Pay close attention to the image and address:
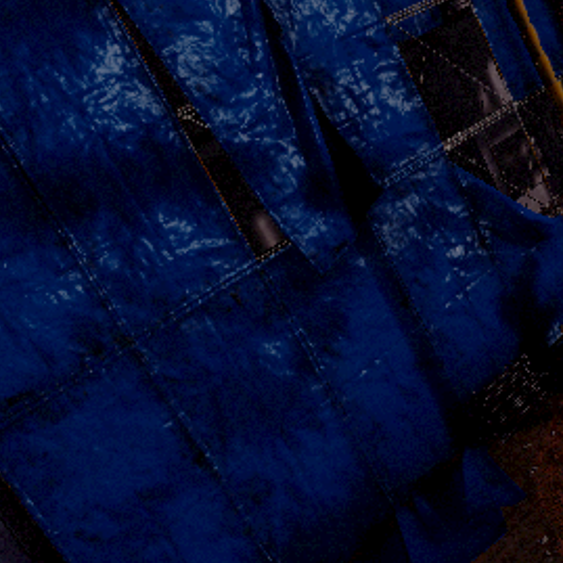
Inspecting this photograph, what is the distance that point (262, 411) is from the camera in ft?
55.2

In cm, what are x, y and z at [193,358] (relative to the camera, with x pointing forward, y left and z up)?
(1619, 212, -196)

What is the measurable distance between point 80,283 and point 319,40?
9.92 m

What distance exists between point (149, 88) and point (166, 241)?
3625 millimetres

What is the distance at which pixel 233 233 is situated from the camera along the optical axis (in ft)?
57.5

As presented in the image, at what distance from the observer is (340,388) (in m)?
18.2

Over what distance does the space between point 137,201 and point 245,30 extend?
5.59 metres

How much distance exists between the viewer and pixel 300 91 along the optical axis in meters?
19.0

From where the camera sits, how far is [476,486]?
1673cm

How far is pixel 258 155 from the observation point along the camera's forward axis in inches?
713

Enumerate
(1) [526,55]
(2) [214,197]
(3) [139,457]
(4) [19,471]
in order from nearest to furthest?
(4) [19,471], (3) [139,457], (2) [214,197], (1) [526,55]

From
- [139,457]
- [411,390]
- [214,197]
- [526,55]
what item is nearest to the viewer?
[139,457]

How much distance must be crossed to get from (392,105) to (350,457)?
10.5 meters

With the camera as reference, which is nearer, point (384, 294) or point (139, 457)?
point (139, 457)

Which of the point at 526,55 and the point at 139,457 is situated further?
the point at 526,55

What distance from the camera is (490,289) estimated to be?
22.0 m

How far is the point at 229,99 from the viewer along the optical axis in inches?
709

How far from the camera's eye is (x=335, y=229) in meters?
18.6

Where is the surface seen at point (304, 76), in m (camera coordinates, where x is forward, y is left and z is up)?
(19.47, -0.65, 5.24)

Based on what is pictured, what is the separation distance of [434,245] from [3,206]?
12.2 metres

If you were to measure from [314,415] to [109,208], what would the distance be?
7.21 m

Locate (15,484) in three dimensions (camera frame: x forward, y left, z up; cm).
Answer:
(1353, 555, -426)

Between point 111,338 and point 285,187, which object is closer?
point 111,338
